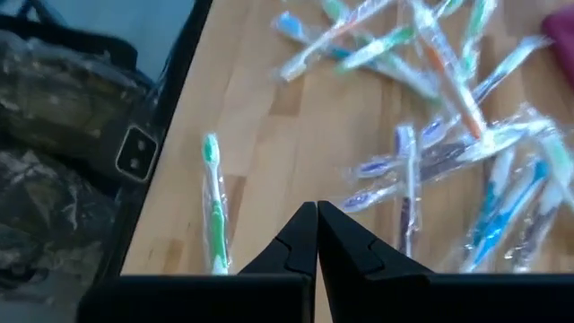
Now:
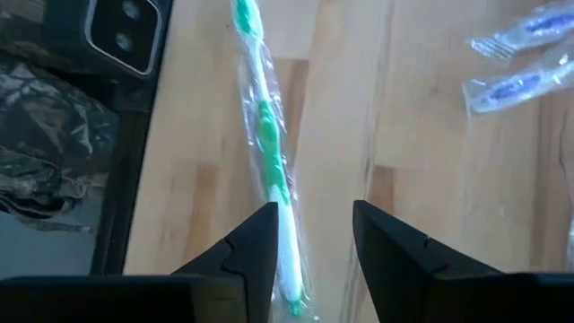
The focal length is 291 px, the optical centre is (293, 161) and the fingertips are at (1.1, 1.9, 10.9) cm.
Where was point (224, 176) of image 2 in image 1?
[187, 248]
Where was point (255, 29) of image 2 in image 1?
[214, 159]
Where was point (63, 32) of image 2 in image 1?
[103, 160]
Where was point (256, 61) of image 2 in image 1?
[214, 177]
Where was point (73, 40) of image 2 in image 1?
[108, 166]
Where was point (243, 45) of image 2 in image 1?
[207, 167]
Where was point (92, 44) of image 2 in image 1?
[117, 167]
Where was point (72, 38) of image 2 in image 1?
[107, 163]
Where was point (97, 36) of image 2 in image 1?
[120, 162]
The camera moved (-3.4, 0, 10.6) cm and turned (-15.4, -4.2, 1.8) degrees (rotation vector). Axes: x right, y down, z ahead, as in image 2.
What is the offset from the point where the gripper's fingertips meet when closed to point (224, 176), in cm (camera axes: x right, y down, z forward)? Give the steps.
Same point in image 1: (187, 248)
Lens distortion: small
Corrected for the turn = (187, 248) rotated by (15.4, 4.2, -1.8) degrees = (216, 169)
Parallax in x = 216 - 224 = -8 px, too small to triangulate
Depth by eye ~ 16.7 cm
Right of the camera = (x - centre x) * depth / focal length = (224 - 293) * 16.7 / 291 = -4.0 cm
Down from the camera = (y - centre y) * depth / focal length = (176 - 161) * 16.7 / 291 = 0.9 cm
Offset = (right, down, depth) - fingertips = (-4.0, 0.9, 16.7) - (1.1, 1.9, 10.9) = (-5.1, -1.0, 5.8) cm
Is that point where the fingertips would close? no
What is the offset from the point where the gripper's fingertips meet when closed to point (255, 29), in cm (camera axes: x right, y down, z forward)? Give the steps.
Same point in image 1: (214, 159)
Lens distortion: small
Corrected for the turn = (214, 159) rotated by (15.4, 4.2, -1.8) degrees = (233, 82)
Parallax in y = 82 - 29 = 53 px
Pixels from centre = 82 - 161 = -79 px
Depth = (focal length * move down - pixels from centre * move ahead) / parallax = (291 * 0 - (-79) * 10.6) / 53 = (0 - (-837.4)) / 53 = 837.4 / 53 = 15.8 cm
Right of the camera = (x - centre x) * depth / focal length = (255 - 293) * 15.8 / 291 = -2.1 cm
Down from the camera = (y - centre y) * depth / focal length = (29 - 161) * 15.8 / 291 = -7.2 cm
Offset = (right, down, depth) - fingertips = (-2.1, -7.2, 15.8) - (1.1, 1.9, 10.9) = (-3.2, -9.1, 4.9) cm
Is that point where the fingertips would close? no
